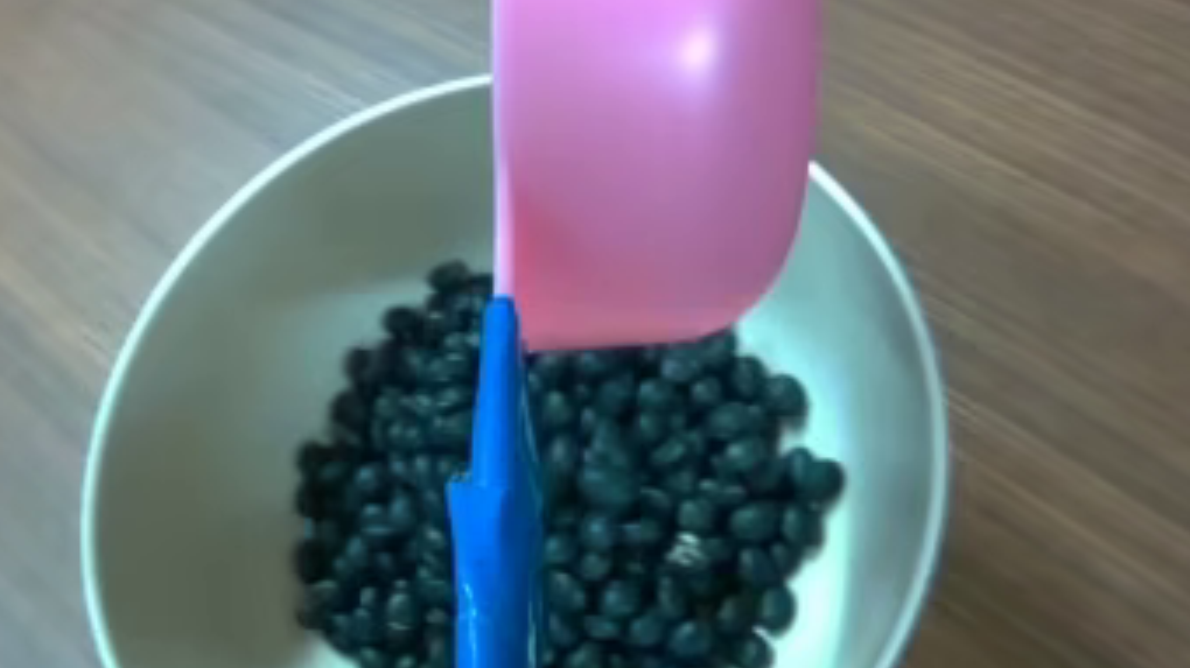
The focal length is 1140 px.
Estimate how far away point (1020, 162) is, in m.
0.319
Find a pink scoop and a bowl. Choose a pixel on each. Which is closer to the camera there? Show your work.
Pink scoop: at (656, 50), depth ≈ 11.8 cm
Bowl: at (323, 243), depth ≈ 26.7 cm
Comparison: 11.8 < 26.7
Closer: pink scoop
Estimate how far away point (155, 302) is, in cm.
24.6
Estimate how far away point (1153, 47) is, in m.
0.321
